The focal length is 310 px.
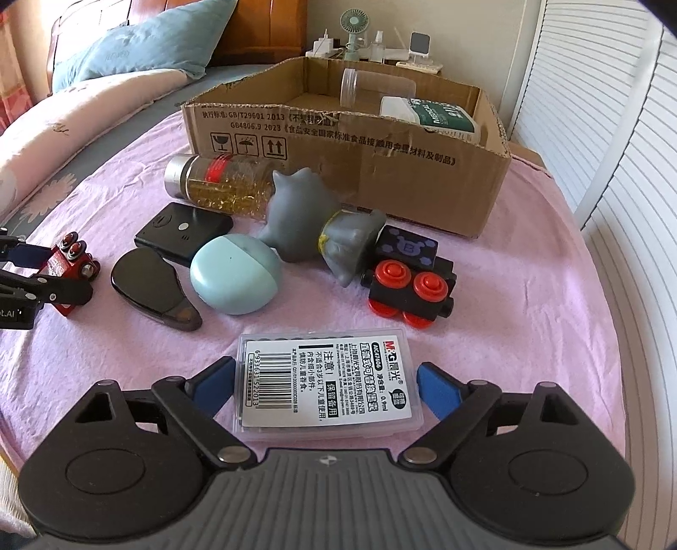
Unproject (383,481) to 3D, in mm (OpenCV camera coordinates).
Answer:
(10, 35, 50)

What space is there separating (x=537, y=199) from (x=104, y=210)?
445 mm

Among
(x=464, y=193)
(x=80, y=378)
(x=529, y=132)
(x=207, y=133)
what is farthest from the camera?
(x=529, y=132)

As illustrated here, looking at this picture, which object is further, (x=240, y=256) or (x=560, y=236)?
(x=560, y=236)

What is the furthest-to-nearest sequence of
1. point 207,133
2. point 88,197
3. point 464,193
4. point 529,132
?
point 529,132, point 88,197, point 207,133, point 464,193

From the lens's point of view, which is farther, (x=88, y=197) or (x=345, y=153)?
(x=88, y=197)

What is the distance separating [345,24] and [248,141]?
97.4cm

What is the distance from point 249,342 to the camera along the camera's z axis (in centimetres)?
13.9

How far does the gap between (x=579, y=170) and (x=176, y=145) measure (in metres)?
0.799

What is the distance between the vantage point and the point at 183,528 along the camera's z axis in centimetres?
3.5

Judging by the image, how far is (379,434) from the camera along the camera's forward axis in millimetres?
124

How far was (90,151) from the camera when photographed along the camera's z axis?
51.1 cm

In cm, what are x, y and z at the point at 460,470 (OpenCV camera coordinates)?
(2.5, 3.4, 4.9)

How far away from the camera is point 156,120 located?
1.935 feet

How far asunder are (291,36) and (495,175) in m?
1.068

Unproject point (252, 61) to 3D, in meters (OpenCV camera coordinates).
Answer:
(-0.279, -0.840, 0.910)

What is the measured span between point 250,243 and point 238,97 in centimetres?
19.0

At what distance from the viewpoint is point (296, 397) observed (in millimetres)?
124

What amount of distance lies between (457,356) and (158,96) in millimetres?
974

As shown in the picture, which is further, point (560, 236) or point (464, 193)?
point (560, 236)

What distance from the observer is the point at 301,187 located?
175 millimetres

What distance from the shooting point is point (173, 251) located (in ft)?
0.649

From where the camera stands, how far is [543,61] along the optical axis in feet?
2.133
